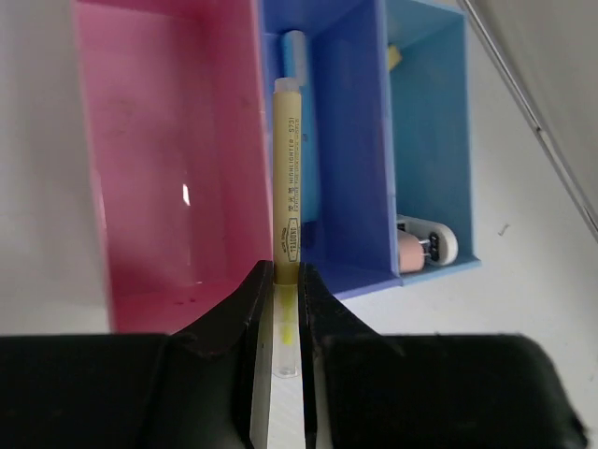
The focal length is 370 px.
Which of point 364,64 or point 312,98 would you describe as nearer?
point 364,64

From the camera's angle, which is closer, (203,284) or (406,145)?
(203,284)

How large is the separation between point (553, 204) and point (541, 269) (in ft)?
0.27

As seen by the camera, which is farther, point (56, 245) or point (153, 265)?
point (153, 265)

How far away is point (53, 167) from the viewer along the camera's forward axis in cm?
18.7

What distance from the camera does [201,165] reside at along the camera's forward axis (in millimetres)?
221

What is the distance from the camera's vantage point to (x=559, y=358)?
17.83 inches

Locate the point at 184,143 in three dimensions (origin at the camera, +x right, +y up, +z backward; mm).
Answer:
(-69, 51, -216)

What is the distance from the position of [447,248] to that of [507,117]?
0.804 feet

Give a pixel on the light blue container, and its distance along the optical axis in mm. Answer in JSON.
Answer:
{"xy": [430, 140], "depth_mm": 267}

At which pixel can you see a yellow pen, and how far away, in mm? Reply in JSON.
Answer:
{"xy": [287, 178], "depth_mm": 146}

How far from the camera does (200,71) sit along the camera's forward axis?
217mm

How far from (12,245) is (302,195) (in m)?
0.17

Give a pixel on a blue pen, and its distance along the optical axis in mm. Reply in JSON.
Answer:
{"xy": [295, 56], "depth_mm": 237}

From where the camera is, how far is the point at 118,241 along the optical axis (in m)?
0.20

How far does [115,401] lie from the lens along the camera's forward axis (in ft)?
0.10

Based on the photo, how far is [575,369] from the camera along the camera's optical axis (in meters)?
0.47

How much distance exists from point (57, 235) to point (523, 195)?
43.4 centimetres

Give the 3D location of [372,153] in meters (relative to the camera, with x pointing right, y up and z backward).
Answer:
(0.041, 0.044, -0.213)

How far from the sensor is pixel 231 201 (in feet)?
0.70

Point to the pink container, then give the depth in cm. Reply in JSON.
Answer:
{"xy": [159, 168], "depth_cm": 20.9}
